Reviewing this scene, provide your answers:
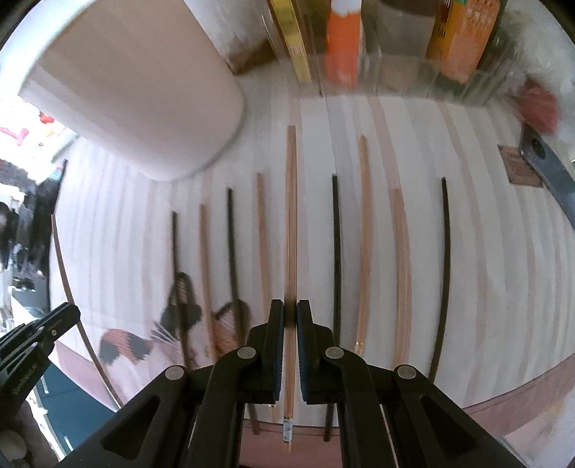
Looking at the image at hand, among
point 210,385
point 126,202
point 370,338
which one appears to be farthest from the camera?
point 126,202

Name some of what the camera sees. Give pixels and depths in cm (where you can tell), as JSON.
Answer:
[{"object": "white container", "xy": [140, 92], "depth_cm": 10.6}, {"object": "cloth", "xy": [492, 262]}]

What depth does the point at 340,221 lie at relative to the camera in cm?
14.6

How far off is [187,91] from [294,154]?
9.5 centimetres

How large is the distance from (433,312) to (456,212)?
0.07 metres

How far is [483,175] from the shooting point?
0.425 feet

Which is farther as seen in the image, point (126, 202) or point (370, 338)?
point (126, 202)

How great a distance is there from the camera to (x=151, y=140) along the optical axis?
0.470 feet

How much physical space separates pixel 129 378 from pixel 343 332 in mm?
202

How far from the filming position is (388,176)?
0.471 feet

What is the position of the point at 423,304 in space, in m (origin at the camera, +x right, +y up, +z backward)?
(0.088, -0.044, -0.127)

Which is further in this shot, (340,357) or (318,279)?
(318,279)

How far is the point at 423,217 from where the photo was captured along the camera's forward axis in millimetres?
137

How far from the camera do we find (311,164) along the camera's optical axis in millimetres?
155

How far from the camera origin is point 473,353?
0.357ft

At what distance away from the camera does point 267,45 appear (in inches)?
6.99

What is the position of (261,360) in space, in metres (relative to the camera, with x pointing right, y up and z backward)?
(-0.009, -0.044, -0.072)

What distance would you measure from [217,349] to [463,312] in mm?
174
